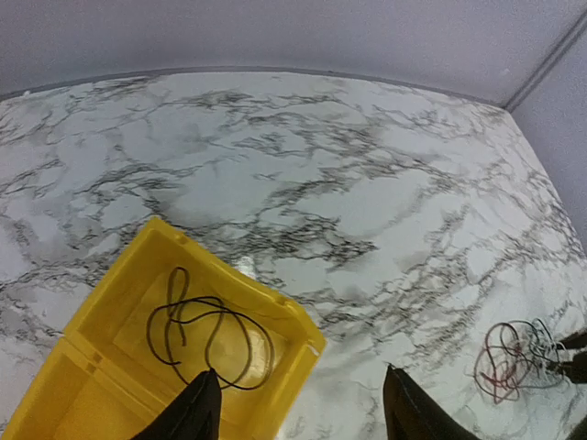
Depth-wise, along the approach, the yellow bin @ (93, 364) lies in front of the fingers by 5.0 cm.
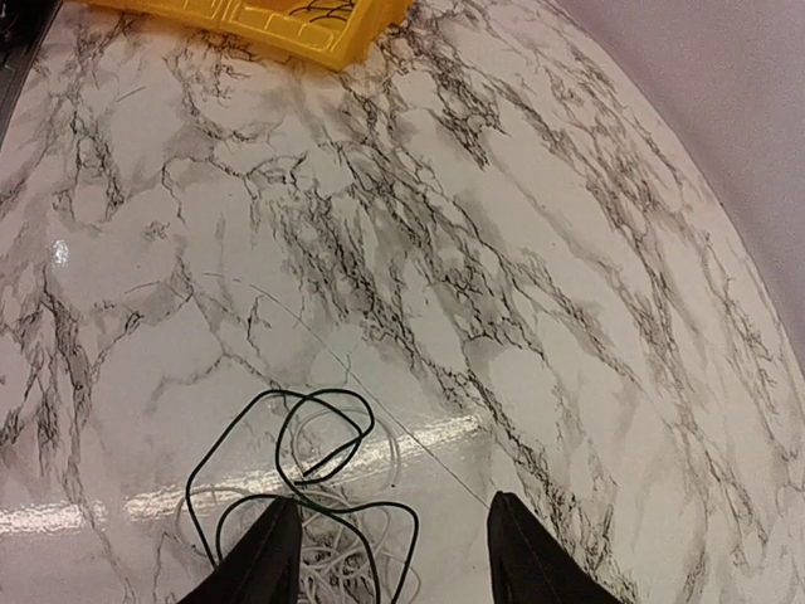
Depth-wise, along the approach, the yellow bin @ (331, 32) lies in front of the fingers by 29.5 cm.
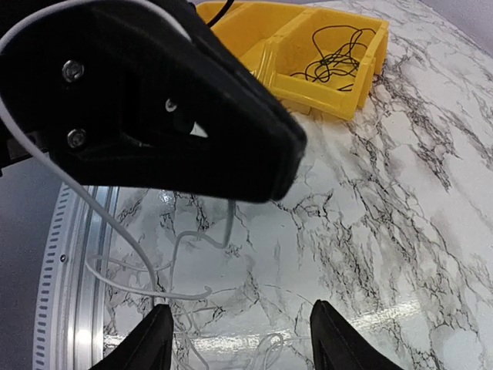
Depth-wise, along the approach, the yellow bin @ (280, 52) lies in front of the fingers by 28.2 cm.
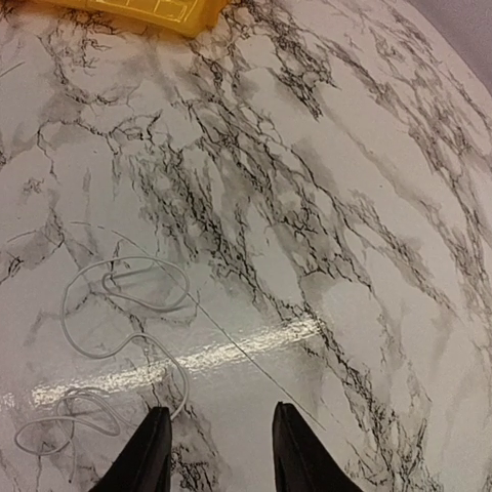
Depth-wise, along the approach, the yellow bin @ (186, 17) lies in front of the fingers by 26.6 cm.
